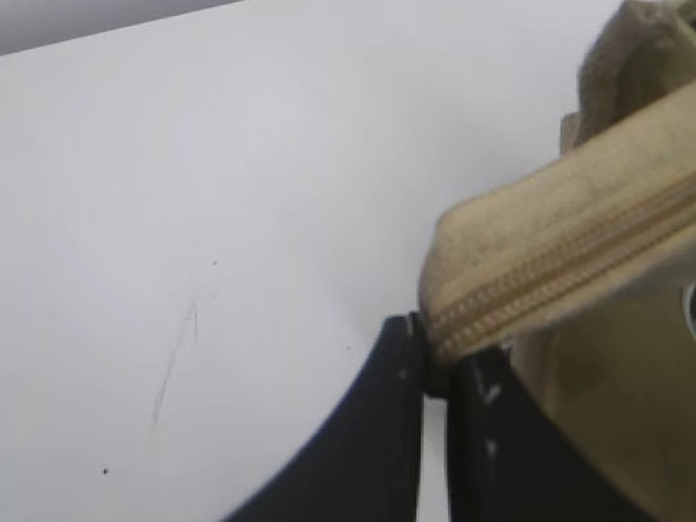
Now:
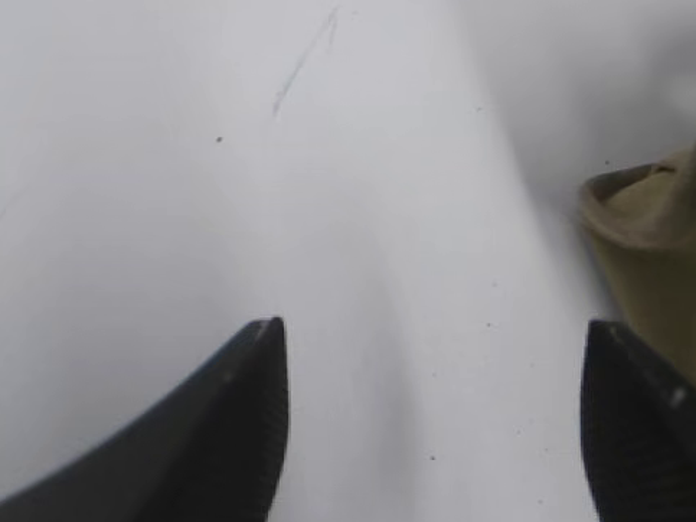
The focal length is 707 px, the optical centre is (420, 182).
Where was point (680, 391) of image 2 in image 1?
on the gripper
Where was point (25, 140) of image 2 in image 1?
out of view
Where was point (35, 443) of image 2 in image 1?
out of view
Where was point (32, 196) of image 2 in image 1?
out of view
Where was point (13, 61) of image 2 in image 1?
out of view
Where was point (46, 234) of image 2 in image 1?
out of view
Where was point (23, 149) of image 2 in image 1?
out of view
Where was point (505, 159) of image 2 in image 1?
hidden
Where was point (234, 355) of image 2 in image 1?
on the gripper
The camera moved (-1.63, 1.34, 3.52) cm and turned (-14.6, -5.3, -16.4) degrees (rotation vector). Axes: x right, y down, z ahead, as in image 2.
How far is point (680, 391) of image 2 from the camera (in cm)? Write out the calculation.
In image 1: it moves with the camera, so can't triangulate
Depth by eye: about 9.3 cm
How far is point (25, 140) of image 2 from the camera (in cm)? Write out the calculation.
In image 1: out of view, so can't triangulate
Depth by eye: about 22.7 cm
